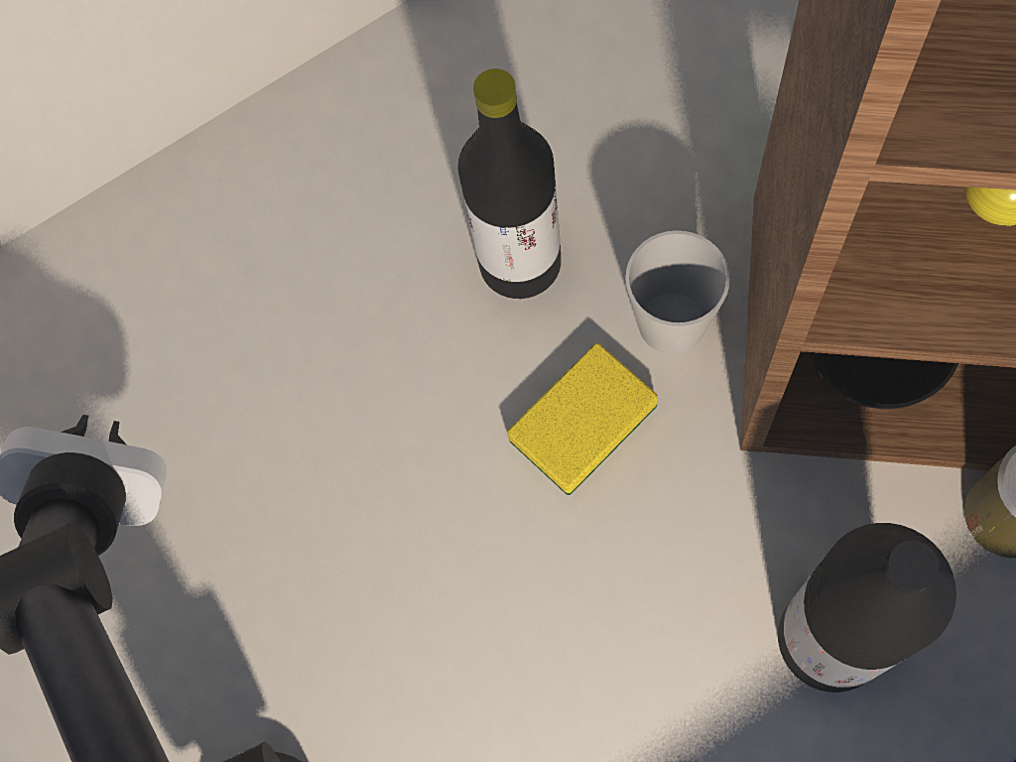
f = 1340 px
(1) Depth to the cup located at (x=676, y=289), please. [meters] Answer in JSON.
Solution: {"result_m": 1.20}
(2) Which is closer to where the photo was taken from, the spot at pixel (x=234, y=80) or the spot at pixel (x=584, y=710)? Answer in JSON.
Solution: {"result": "spot at pixel (x=584, y=710)"}
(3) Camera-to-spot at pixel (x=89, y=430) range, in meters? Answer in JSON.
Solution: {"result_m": 1.20}
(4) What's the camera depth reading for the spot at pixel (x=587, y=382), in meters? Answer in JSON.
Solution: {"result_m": 1.16}
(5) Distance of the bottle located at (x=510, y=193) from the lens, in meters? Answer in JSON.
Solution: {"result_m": 1.03}
